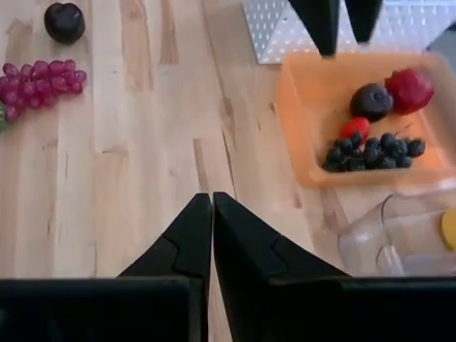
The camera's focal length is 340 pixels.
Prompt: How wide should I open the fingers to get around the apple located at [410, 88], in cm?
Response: Around 5.6 cm across.

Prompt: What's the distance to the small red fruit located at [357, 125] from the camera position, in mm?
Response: The depth is 464 mm.

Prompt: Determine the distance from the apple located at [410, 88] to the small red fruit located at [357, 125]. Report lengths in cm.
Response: About 9.9 cm apart.

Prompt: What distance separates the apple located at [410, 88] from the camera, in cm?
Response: The apple located at [410, 88] sits about 47.6 cm away.

